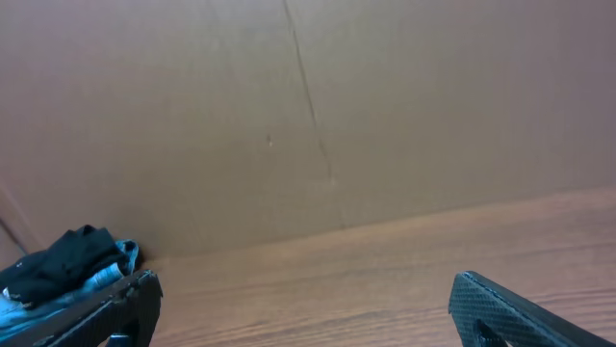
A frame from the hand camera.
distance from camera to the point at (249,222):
69.7 centimetres
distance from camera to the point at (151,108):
65.1 centimetres
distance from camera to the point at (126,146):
69.0 centimetres
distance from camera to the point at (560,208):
50.9 centimetres
